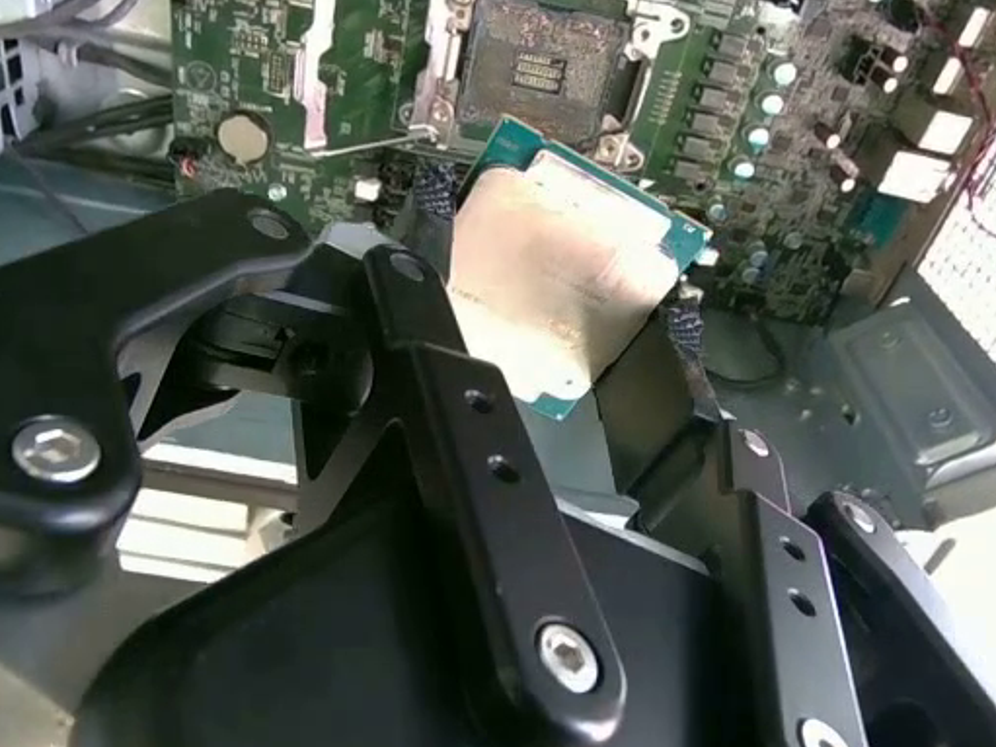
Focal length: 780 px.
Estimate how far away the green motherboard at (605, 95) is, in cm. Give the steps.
True size ≈ 29.4 cm
Opposite edges: (176, 95), (915, 95)
Size in the image = 915 - 176 = 739 px
Depth = focal length × true size / size in the image = 780 × 29.4 / 739 = 31.0 cm
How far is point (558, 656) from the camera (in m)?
0.06
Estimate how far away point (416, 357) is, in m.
0.09
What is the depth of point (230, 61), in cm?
30.4
